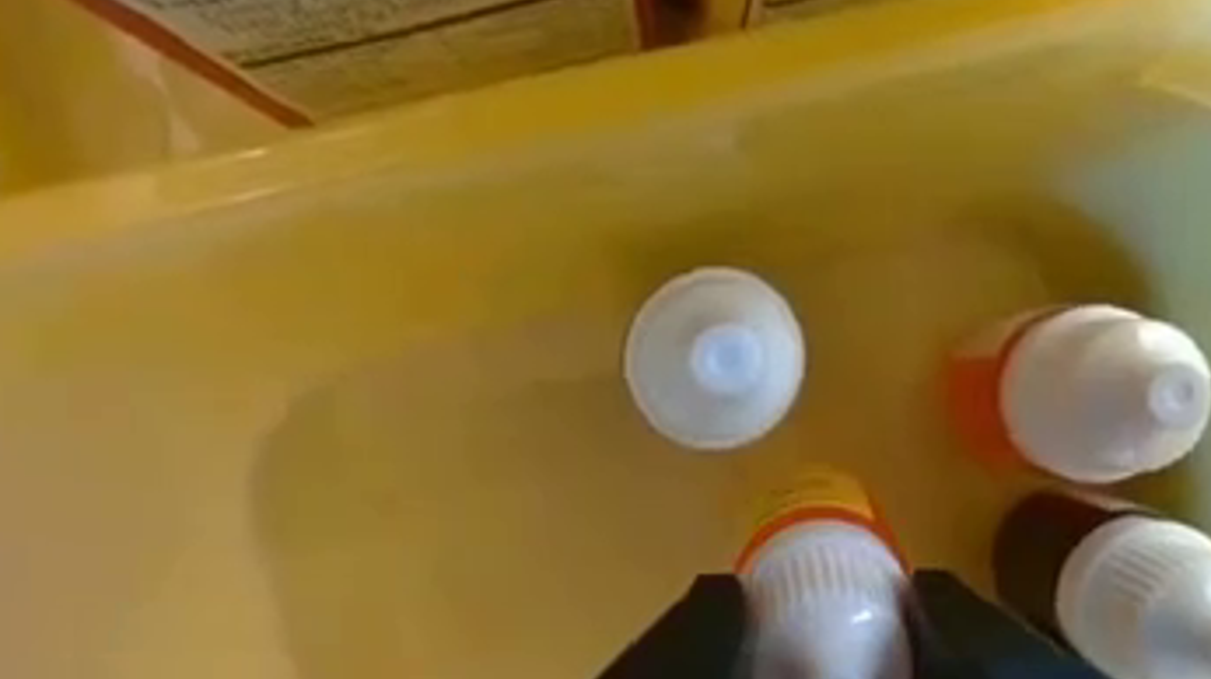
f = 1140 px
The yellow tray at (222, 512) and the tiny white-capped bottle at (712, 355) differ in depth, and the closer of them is the tiny white-capped bottle.
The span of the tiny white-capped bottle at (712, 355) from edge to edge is 1.7 cm.
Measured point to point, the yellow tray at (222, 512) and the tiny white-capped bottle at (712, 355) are 7.6 cm apart.
